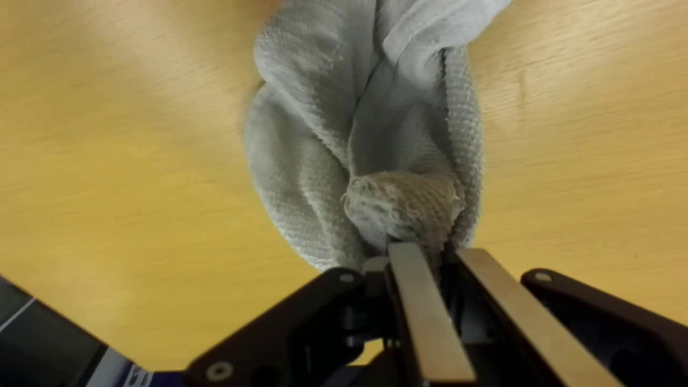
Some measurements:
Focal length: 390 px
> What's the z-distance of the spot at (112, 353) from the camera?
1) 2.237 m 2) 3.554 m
2) 3.554 m
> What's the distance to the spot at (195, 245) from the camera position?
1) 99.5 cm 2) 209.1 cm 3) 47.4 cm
3) 47.4 cm
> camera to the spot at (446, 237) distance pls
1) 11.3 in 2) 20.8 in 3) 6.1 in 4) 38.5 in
3) 6.1 in
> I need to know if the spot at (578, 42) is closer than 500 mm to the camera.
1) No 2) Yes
2) Yes
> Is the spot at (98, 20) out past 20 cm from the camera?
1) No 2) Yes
2) Yes
